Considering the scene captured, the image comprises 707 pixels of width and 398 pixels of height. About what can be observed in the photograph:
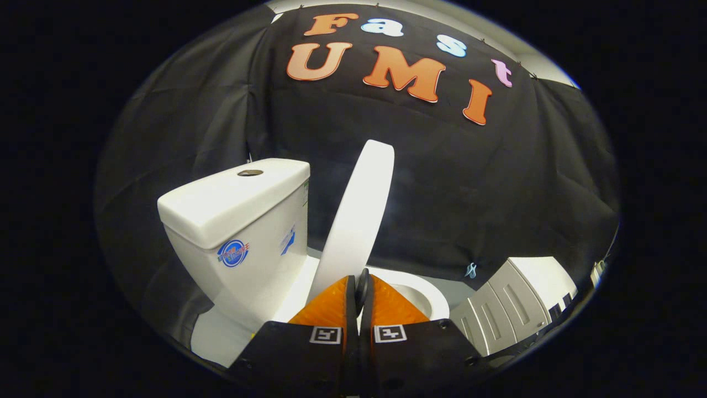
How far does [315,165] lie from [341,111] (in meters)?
0.424

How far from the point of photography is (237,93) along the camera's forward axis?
2.316 feet

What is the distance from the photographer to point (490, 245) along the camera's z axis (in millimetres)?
1180

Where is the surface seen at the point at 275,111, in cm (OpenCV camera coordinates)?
(-55.3, -69.3, 94.5)

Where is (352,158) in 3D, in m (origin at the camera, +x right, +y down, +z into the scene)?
(-0.039, -0.300, 1.045)

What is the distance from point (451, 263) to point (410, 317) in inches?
63.62

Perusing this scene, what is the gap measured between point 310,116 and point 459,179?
104.2 cm

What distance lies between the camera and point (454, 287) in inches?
51.42

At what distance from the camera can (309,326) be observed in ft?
0.222

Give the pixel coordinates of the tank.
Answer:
[237,221]

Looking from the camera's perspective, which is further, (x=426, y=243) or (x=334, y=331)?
(x=426, y=243)

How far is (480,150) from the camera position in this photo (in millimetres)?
889

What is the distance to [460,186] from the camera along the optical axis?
3.357 ft

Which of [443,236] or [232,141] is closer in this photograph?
[232,141]

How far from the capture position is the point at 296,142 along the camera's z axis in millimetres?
1038

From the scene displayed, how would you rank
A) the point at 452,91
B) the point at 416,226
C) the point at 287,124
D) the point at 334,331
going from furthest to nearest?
1. the point at 416,226
2. the point at 287,124
3. the point at 452,91
4. the point at 334,331

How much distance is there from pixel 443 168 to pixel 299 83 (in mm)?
1106

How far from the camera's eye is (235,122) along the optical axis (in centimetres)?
81.6
